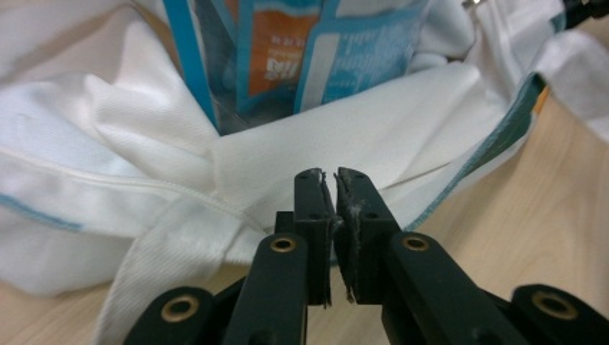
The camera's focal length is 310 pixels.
<question>How far does the spot at (266, 275) lie from the point of view of this shot?
[A] 13.0 centimeters
[B] 6.1 centimeters
[C] 2.9 centimeters</question>
<answer>B</answer>
<question>How far does the spot at (562, 125) lie from the point of view of this shot?
[A] 22.5 centimeters
[B] 46.9 centimeters</question>
<answer>A</answer>
<question>How far does the spot at (490, 222) lie from the point of view of this shot?
[A] 77.6 centimeters
[B] 17.5 centimeters
[C] 36.8 centimeters</question>
<answer>B</answer>
<question>How far does the spot at (592, 210) lie from the point of view of this shot?
[A] 18.4 centimeters
[B] 84.4 centimeters
[C] 39.4 centimeters</question>
<answer>A</answer>
<question>How far does the spot at (201, 298) lie from the point of view of this shot?
[A] 5.8 centimeters
[B] 3.9 centimeters</question>
<answer>A</answer>
